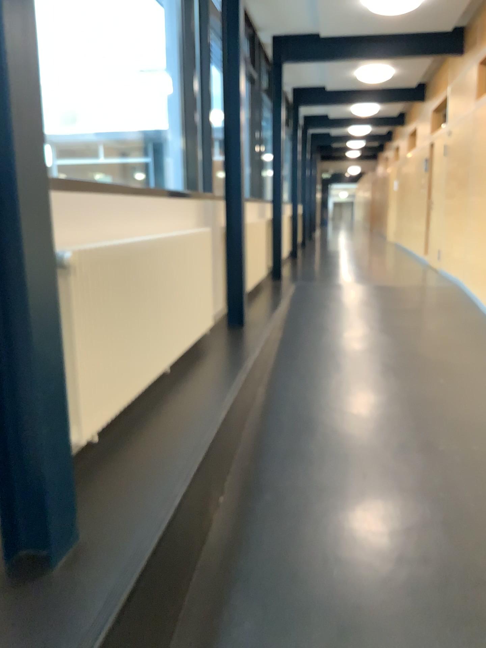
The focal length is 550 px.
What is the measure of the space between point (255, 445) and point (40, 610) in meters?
1.86

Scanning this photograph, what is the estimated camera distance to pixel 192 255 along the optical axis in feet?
12.3

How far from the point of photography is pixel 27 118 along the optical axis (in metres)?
1.39

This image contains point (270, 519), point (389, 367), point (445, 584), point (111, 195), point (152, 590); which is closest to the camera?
point (152, 590)

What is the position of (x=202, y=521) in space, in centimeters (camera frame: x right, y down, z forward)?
(-16, 85, 229)

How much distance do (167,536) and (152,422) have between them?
0.79 metres

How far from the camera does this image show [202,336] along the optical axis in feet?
13.9

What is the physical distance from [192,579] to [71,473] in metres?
0.62

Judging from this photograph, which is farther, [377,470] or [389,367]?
[389,367]

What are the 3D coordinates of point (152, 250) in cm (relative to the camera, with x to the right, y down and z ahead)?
(-47, -35, 286)

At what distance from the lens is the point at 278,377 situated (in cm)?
412

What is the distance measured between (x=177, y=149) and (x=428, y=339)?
2689 millimetres

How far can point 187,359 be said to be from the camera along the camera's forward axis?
360 centimetres

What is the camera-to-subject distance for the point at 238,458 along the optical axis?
301cm

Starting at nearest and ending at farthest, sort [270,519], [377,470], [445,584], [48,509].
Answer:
1. [48,509]
2. [445,584]
3. [270,519]
4. [377,470]

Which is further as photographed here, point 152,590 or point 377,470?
point 377,470

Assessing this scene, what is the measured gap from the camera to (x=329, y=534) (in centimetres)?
237

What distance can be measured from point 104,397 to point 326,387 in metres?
2.01

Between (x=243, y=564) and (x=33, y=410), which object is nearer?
(x=33, y=410)

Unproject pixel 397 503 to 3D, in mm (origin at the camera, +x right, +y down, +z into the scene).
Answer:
(726, 873, 2562)

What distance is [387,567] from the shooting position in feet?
7.11

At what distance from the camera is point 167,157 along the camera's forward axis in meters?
4.18

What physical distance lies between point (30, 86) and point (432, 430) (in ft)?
9.16
